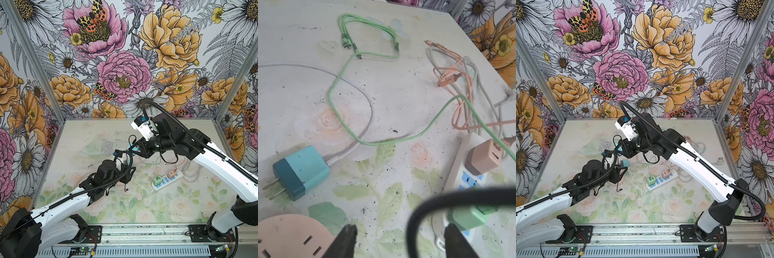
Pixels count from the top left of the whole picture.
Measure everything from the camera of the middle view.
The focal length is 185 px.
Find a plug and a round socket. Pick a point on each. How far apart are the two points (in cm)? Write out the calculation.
Plug: at (300, 171), depth ≈ 19.8 cm
Round socket: at (267, 256), depth ≈ 15.6 cm
Gap across the image ≈ 5.9 cm
Depth gap = 19.8 − 15.6 = 4.2 cm
Total distance = √(gap across the image² + depth gap²) = √(5.9² + 4.2²) = 7.2 cm
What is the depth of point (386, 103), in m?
0.337
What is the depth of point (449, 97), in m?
0.428
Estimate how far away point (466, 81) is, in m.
0.495
